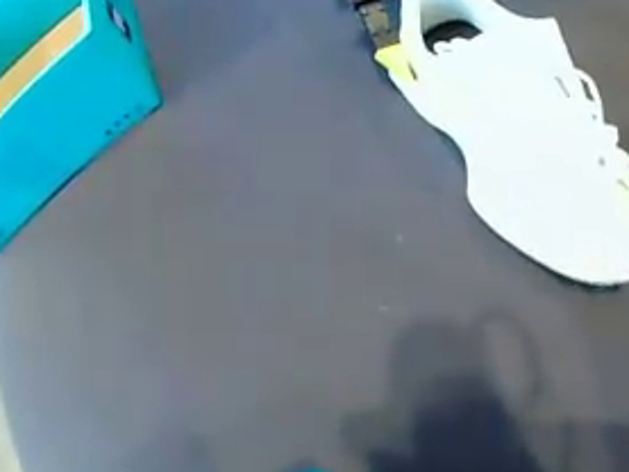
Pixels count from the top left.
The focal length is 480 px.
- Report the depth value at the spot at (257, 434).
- Roughly 36.0 cm.
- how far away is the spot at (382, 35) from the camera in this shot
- Roughly 38.4 cm.
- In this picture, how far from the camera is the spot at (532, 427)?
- About 30.2 cm.
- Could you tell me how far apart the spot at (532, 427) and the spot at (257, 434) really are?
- I'd say 21.5 cm.
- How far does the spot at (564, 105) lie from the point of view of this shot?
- That's 29.0 cm.
